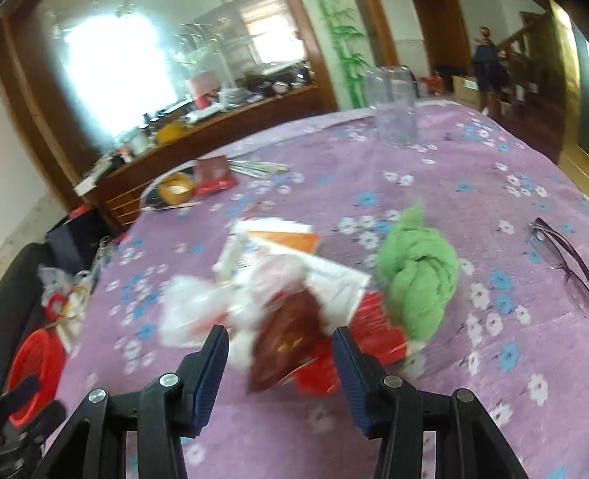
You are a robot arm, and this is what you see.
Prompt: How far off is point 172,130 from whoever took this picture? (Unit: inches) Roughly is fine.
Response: 31in

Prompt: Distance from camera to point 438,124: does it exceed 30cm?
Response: yes

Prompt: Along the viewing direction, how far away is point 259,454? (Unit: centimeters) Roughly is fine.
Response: 14cm

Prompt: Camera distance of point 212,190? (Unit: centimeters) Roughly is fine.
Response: 47cm

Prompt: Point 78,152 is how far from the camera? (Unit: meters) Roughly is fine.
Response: 0.92m

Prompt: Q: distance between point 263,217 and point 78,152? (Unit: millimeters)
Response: 1300mm

